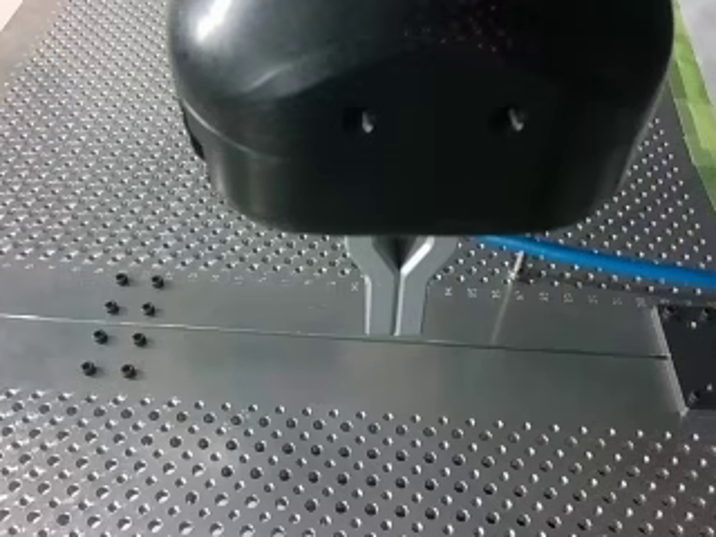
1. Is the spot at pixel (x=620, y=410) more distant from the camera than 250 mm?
yes
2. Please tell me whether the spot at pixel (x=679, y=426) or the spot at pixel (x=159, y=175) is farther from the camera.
The spot at pixel (x=159, y=175) lies farther out.
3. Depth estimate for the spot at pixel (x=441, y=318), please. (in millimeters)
Depth: 558 mm.
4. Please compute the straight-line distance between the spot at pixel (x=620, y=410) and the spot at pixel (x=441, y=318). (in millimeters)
Close to 150 mm.
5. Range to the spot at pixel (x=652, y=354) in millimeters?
Roughly 542 mm.
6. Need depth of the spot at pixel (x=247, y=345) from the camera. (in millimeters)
Approximately 534 mm.
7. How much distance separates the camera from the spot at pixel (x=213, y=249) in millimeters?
Maybe 603 mm.
